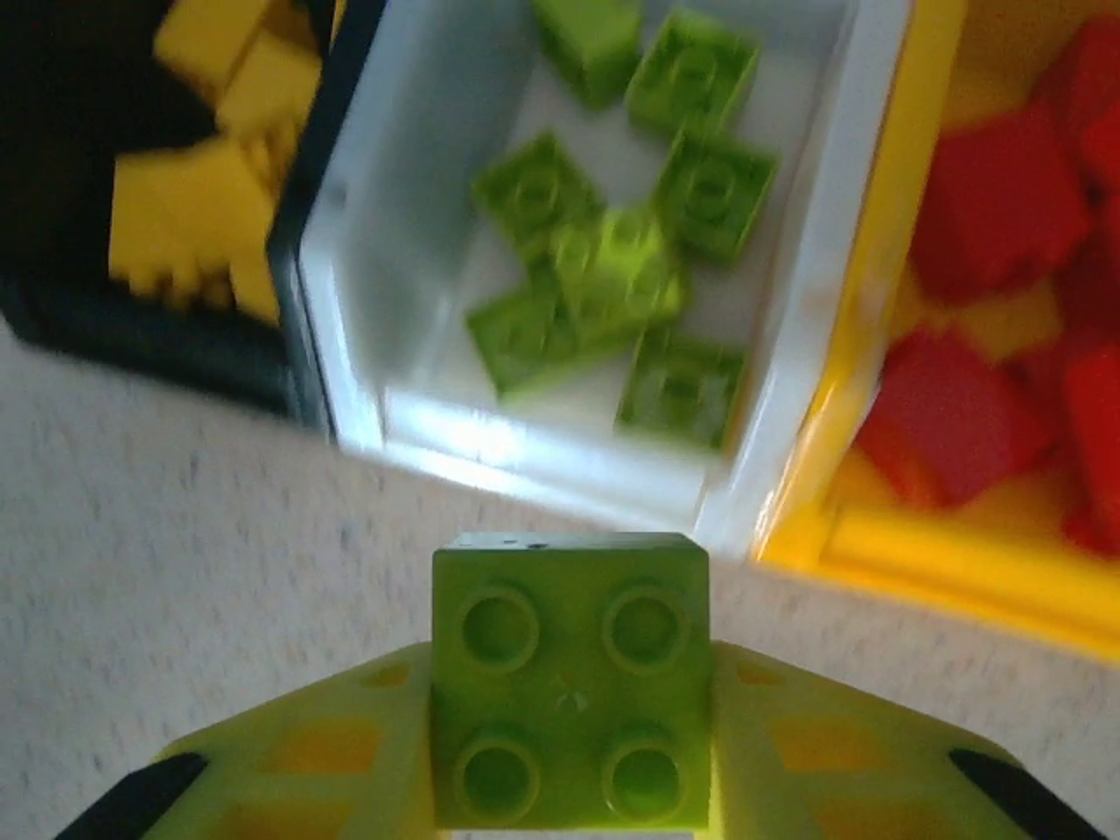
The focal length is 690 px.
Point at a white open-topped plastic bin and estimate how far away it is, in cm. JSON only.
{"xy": [457, 86], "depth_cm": 18.6}
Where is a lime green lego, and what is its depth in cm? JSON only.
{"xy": [588, 35], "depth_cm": 20.5}
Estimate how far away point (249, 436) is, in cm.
24.1
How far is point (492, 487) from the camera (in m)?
0.183
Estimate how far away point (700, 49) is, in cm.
21.0
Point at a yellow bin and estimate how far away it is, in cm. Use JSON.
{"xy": [993, 560], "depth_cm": 15.8}
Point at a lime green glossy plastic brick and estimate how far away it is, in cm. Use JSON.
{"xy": [573, 648], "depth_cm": 8.0}
